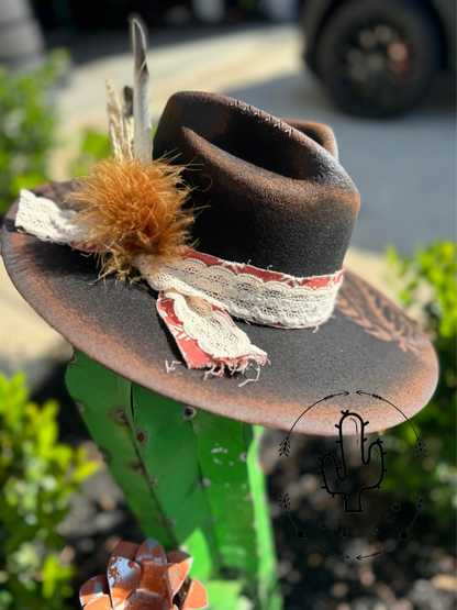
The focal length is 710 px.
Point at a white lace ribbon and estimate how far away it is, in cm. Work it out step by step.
Pixel: (207, 294)
Endpoints: (15, 223), (314, 326)
Apparent span = √((314 - 15)² + (326 - 223)²) = 316 px
Physical span ≈ 26.1 cm
Distance = focal length · physical span / apparent span = 710 · 26.1 / 316 = 58.6 cm
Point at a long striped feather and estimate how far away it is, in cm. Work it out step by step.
Pixel: (141, 96)
Endpoints: (135, 19), (143, 157)
Apparent span = √((143 - 135)² + (157 - 19)²) = 138 px
Physical span ≈ 11.8 cm
Distance = focal length · physical span / apparent span = 710 · 11.8 / 138 = 60.7 cm
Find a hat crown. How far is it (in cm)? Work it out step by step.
Pixel: (262, 185)
Endpoints: (167, 103), (343, 255)
Apparent span = √((343 - 167)² + (255 - 103)²) = 233 px
Physical span ≈ 18.8 cm
Distance = focal length · physical span / apparent span = 710 · 18.8 / 233 = 57.3 cm
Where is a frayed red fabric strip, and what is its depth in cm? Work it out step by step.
Pixel: (194, 348)
Endpoints: (157, 311), (243, 373)
Apparent span = √((243 - 157)² + (373 - 311)²) = 106 px
Physical span ≈ 8.0 cm
Distance = focal length · physical span / apparent span = 710 · 8.0 / 106 = 53.6 cm
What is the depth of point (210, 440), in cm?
67.1
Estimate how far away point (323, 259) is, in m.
0.605
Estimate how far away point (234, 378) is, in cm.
54.7
